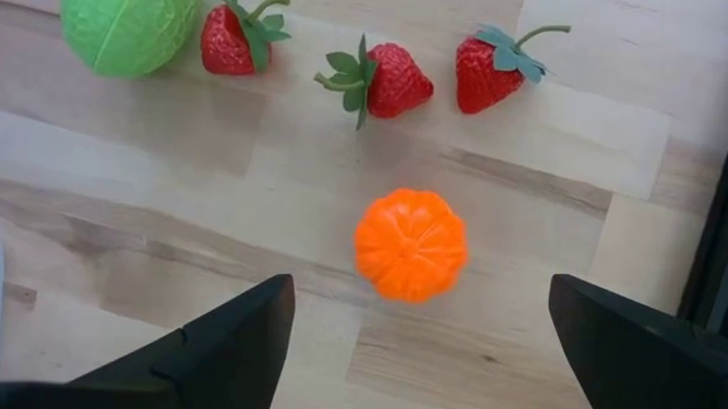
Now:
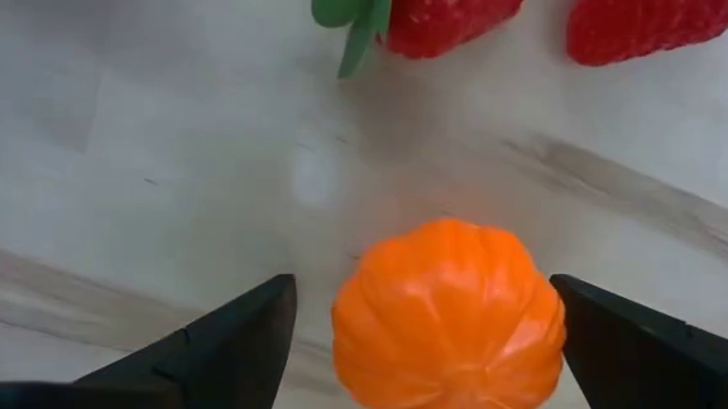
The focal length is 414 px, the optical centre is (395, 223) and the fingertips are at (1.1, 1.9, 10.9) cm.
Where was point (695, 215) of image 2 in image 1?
[553, 185]
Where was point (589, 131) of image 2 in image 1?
[481, 145]
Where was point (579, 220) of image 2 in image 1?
[487, 192]
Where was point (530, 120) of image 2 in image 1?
[450, 143]
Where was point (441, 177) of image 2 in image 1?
[410, 176]
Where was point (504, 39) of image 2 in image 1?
[432, 108]
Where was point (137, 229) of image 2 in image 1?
[264, 212]
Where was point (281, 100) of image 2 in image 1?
[330, 145]
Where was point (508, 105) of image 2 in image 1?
[438, 137]
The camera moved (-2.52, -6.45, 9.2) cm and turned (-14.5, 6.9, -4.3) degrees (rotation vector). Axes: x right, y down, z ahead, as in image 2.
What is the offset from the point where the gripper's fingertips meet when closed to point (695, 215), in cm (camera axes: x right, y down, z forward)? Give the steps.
Same point in image 1: (553, 185)
Lens distortion: small
Corrected for the turn = (553, 185) rotated by (14.5, -6.9, 4.3) degrees = (511, 89)
Shift in x = 511 - 695 = -184 px
Pixels from centre = 511 - 395 = 116 px
Depth = (focal length * move right - pixels from centre * move ahead) / shift = (414 * (-2.52) - 116 * 9.2) / (-184) = (-1043.28 - 1067.2) / (-184) = -2110.48 / (-184) = 11.5 cm
Right of the camera: about 8.5 cm
Down from the camera: about -0.2 cm
From the fingertips = (right, down, depth) - fingertips = (8.5, -0.2, 11.5) - (1.1, 1.9, 10.9) = (7.4, -2.1, 0.6) cm
If I closed now, would that point be between the fingertips? no
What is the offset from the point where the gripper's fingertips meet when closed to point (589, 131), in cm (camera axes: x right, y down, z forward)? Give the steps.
Same point in image 1: (481, 145)
Lens distortion: small
Corrected for the turn = (481, 145) rotated by (14.5, -6.9, 4.3) degrees = (445, 37)
Shift in x = 445 - 589 = -144 px
Pixels from centre = 445 - 395 = 50 px
Depth = (focal length * move right - pixels from centre * move ahead) / shift = (414 * (-2.52) - 50 * 9.2) / (-144) = (-1043.28 - 460) / (-144) = -1503.28 / (-144) = 10.4 cm
Right of the camera = (x - centre x) * depth / focal length = (589 - 395) * 10.4 / 414 = 4.9 cm
Down from the camera = (y - centre y) * depth / focal length = (131 - 223) * 10.4 / 414 = -2.3 cm
From the fingertips = (right, down, depth) - fingertips = (4.9, -2.3, 10.4) - (1.1, 1.9, 10.9) = (3.8, -4.2, -0.5) cm
If I closed now, would that point be between the fingertips? no
